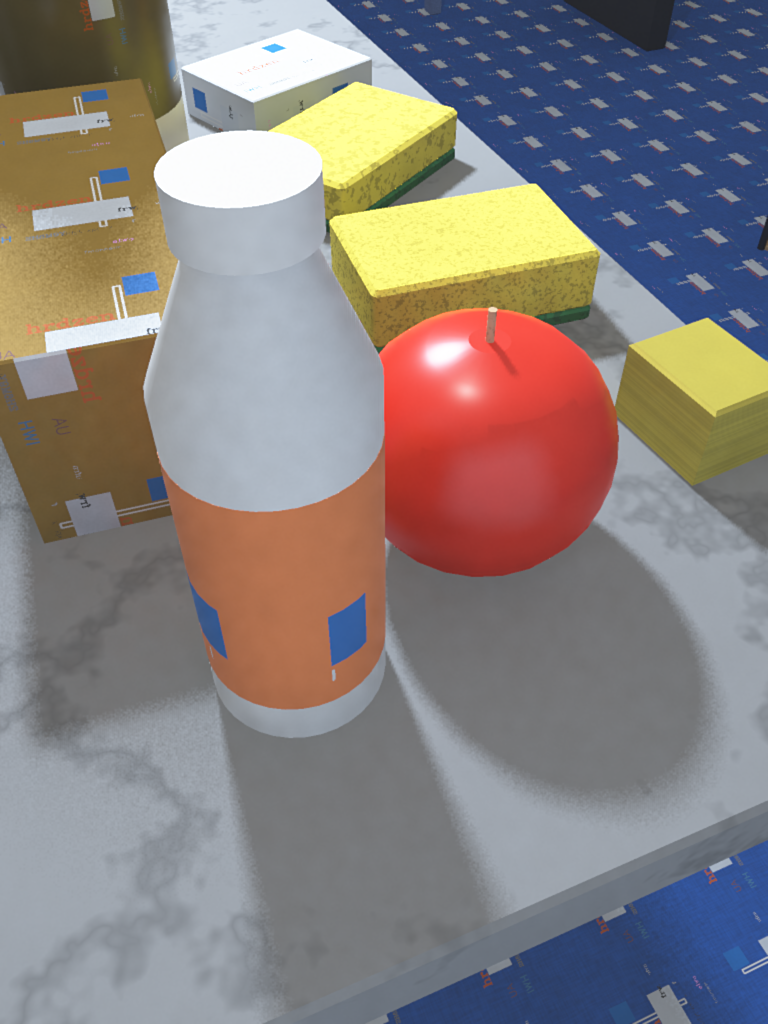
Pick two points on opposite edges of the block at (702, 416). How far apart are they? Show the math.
True size ≈ 5.5 cm
Endpoints: (671, 330), (722, 472)
Apparent size = √((722 - 671)² + (472 - 330)²) = 151 px
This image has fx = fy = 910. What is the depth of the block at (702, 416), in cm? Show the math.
Depth = focal length × true size / apparent size = 910 × 5.5 / 151 = 33.1 cm
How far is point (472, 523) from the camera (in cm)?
25.2
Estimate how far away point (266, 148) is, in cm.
16.9
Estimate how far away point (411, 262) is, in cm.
37.0
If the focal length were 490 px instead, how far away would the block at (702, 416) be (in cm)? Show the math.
Depth = focal length × true size / apparent size = 490 × 5.5 / 151 = 17.8 cm
